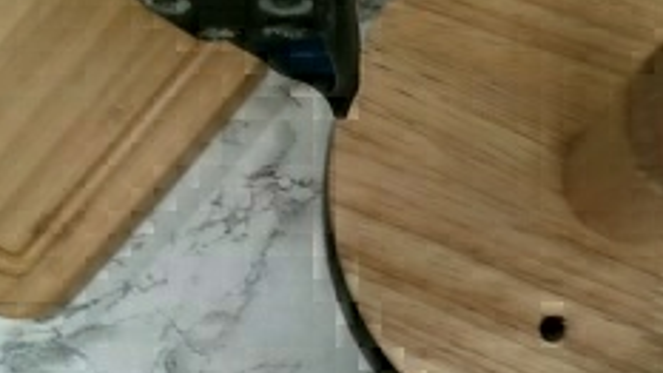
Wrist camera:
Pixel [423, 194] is 17.3 centimetres above the countertop.
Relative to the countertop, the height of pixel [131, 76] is 1.9 centimetres.
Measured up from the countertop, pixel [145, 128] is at 1.9 centimetres.
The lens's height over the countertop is 36.1 centimetres.
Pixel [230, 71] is 1.9 centimetres above the countertop.
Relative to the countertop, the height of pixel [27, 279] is 1.9 centimetres.
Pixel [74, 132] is 2.0 centimetres above the countertop.
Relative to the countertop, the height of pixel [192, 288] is 0.0 centimetres.
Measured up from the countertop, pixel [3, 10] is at 2.0 centimetres.
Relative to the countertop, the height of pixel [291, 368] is 0.0 centimetres.
